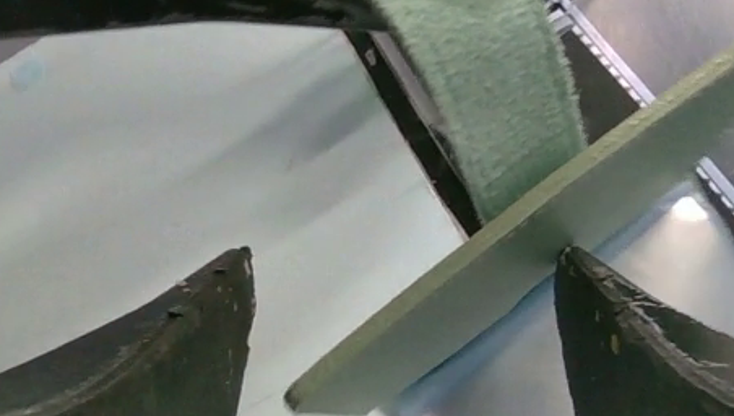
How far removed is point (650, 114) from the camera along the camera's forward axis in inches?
4.45

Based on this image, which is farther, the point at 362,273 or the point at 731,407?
the point at 362,273

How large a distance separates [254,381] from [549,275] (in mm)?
316

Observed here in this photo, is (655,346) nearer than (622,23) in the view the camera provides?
Yes

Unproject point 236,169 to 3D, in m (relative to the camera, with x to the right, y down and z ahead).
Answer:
(-0.096, -0.029, 0.522)

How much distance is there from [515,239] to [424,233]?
331 mm

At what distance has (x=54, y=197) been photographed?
22.63 inches

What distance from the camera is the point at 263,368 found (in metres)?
0.45

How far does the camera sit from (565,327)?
5.43 inches

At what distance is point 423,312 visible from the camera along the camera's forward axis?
12.1 cm

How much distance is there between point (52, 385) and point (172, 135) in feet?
1.63

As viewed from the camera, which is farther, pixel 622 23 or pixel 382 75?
pixel 382 75

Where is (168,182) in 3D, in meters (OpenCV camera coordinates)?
(-0.150, -0.020, 0.539)

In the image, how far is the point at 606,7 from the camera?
1.532 feet

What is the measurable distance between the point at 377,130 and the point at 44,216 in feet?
0.92

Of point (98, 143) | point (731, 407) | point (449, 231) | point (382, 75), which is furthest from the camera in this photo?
point (98, 143)

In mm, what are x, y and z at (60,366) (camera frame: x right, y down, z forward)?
(-37, 19, 89)

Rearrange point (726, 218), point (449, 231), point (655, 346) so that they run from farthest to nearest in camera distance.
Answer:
point (449, 231) > point (726, 218) > point (655, 346)

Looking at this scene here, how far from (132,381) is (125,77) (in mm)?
565

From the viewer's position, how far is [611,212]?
5.45 inches

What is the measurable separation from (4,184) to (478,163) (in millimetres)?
589

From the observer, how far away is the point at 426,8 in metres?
0.09

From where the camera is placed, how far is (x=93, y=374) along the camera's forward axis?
85 millimetres
